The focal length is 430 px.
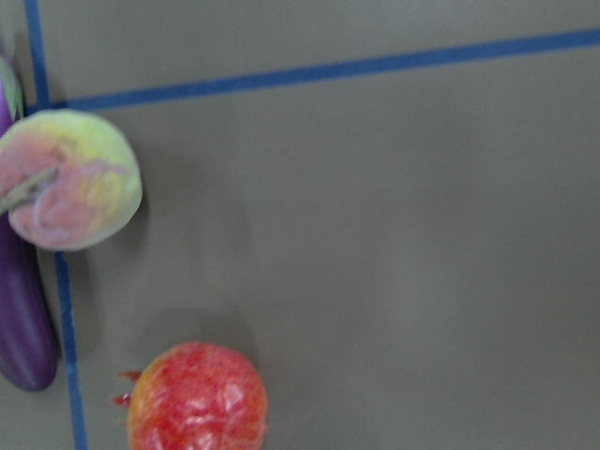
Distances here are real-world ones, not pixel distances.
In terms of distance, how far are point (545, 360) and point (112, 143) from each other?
0.291 meters

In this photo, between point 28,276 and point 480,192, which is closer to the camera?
point 480,192

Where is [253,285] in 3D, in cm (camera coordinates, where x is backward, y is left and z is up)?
(-28.8, 3.1, -4.1)

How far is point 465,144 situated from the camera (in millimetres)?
266

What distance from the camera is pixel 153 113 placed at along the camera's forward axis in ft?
0.955

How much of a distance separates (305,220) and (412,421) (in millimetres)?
147

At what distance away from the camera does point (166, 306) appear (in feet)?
0.972

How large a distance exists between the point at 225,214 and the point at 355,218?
0.086 m

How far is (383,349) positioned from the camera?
0.914 ft

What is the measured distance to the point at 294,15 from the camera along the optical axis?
10.86 inches

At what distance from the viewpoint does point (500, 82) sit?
26.2 centimetres

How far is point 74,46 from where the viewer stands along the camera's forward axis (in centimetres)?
29.6

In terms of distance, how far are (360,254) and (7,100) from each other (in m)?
0.250

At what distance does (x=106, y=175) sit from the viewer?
9.48 inches

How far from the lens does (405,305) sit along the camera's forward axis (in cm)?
27.6

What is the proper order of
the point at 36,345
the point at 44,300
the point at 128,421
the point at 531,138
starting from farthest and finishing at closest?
the point at 44,300 > the point at 36,345 > the point at 531,138 > the point at 128,421

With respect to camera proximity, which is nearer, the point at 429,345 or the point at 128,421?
the point at 128,421

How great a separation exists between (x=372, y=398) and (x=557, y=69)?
23.3cm

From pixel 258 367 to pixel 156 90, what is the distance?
0.198m

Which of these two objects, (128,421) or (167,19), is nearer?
(128,421)

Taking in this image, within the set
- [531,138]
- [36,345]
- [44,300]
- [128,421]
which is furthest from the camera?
[44,300]

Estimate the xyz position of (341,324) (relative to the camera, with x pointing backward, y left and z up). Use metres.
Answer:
(-0.281, -0.027, -0.066)

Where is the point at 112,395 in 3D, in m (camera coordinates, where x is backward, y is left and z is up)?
(-0.305, 0.133, -0.122)
